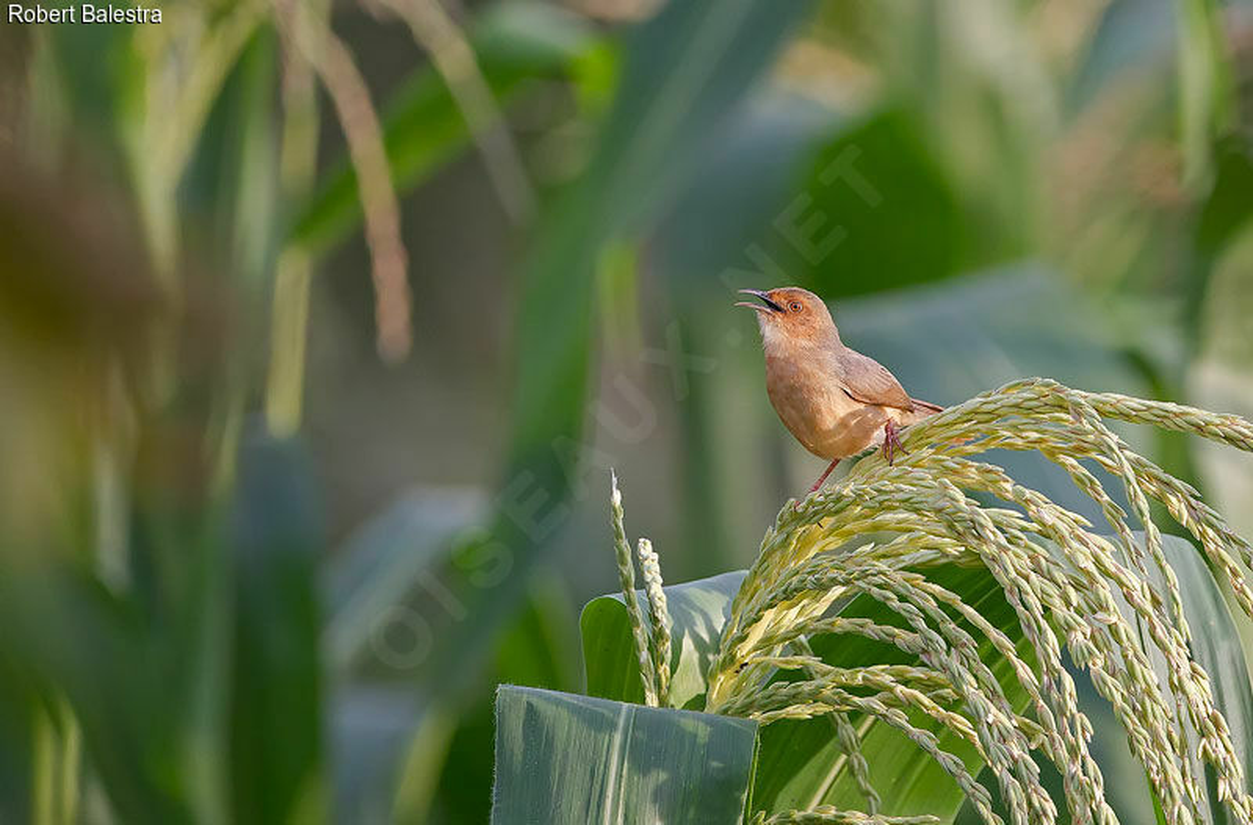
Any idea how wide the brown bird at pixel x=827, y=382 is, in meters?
~0.040 meters
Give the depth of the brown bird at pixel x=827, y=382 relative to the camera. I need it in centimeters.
~81.0 centimeters
